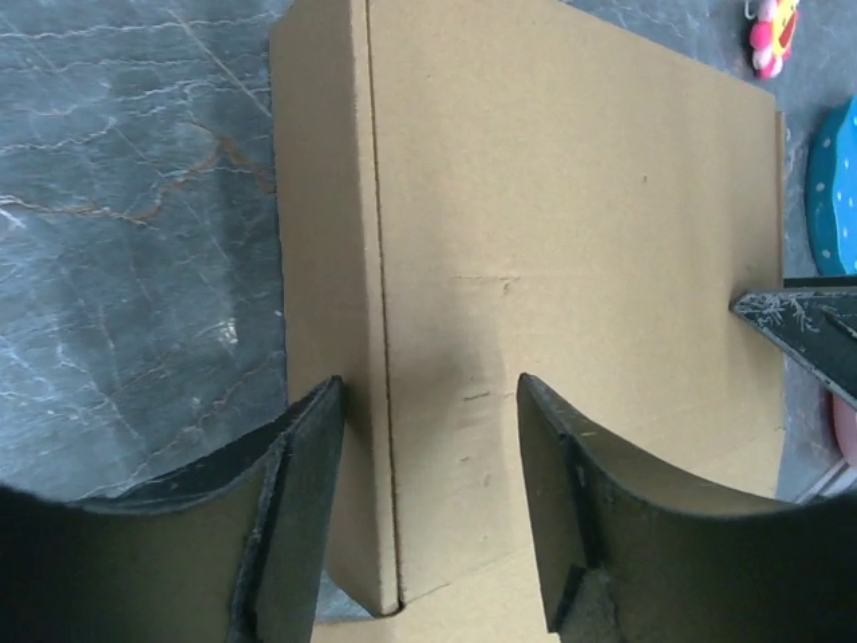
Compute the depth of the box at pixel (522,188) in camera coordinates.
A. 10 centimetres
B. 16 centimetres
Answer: B.
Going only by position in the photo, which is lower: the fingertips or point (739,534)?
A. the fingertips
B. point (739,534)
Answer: B.
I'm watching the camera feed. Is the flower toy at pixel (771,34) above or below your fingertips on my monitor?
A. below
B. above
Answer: B.
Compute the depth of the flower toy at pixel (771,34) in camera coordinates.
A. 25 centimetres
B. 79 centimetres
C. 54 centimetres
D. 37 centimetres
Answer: D.
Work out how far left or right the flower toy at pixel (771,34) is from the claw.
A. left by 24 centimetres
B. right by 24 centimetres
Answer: B.
